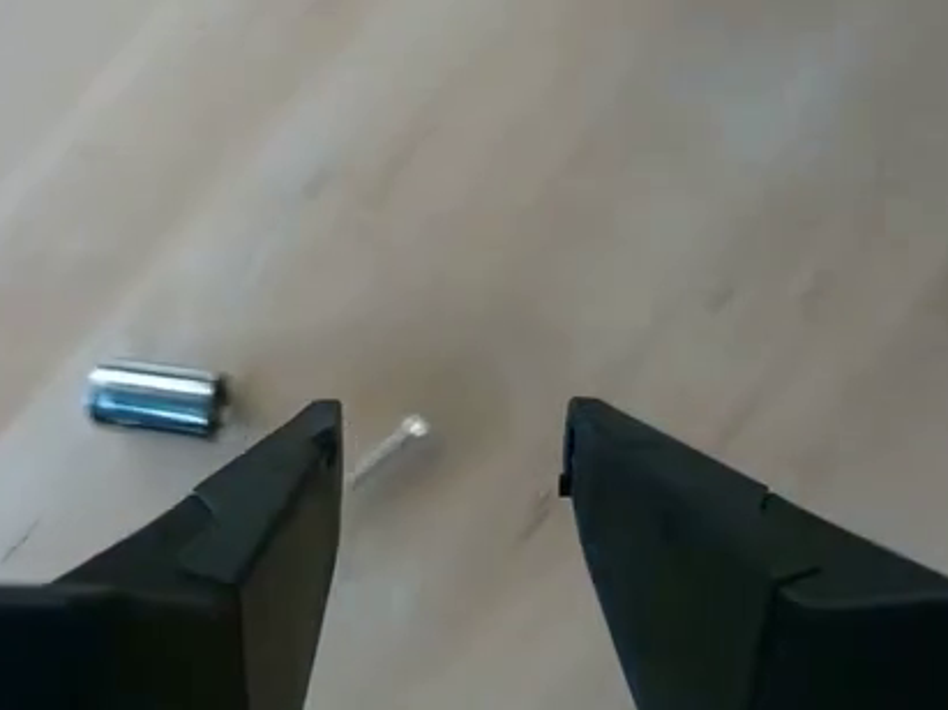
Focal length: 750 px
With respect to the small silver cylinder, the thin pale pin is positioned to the right in the frame.
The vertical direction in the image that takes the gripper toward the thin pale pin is down.
